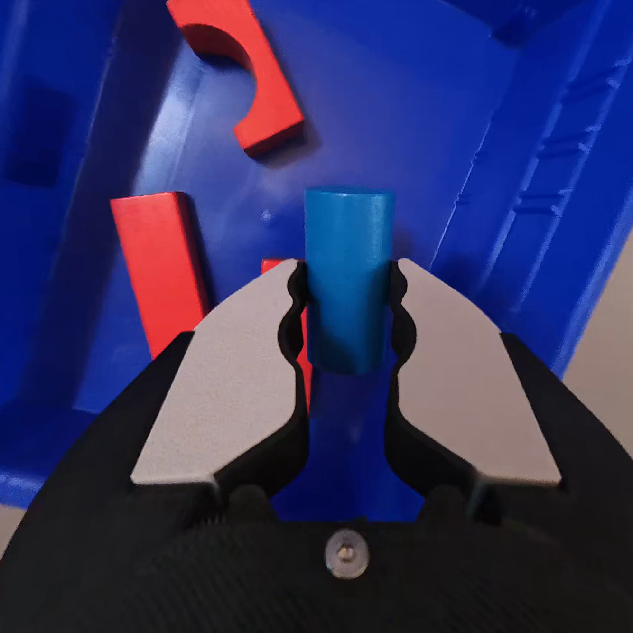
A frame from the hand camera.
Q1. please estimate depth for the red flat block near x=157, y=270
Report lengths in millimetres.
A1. 188 millimetres.

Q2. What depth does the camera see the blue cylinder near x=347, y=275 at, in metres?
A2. 0.118 metres.

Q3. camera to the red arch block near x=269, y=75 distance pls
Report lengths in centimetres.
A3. 15.3 centimetres.

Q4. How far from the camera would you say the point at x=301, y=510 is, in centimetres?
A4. 20.5 centimetres.

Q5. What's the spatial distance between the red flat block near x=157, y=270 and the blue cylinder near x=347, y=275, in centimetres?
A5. 11.1 centimetres.

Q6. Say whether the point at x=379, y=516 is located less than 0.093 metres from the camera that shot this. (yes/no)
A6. No.

